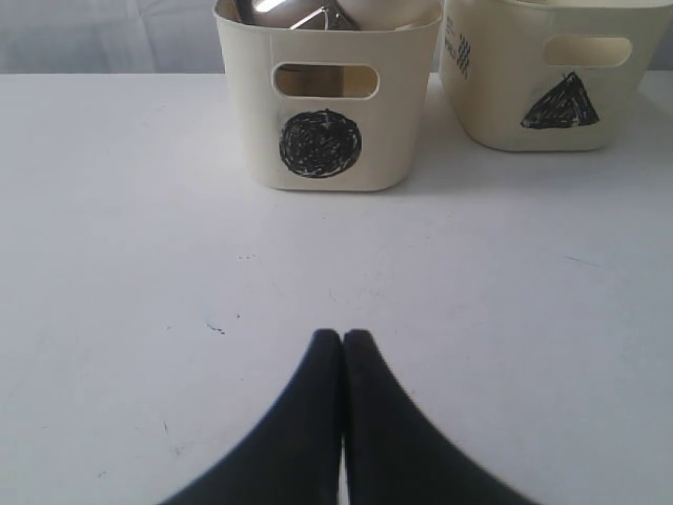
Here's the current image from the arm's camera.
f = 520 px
closer one? point 158,483 / point 166,383
point 158,483
How far is point 125,215 from where the picture was taken, in centimetres?
42.7
If I'm looking through this camera, how far away is the circle bin at 400,158, in centimetres?
44.3
Do you have the bare counter in sight? (Y/N)
Y.
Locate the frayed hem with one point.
Not in frame.
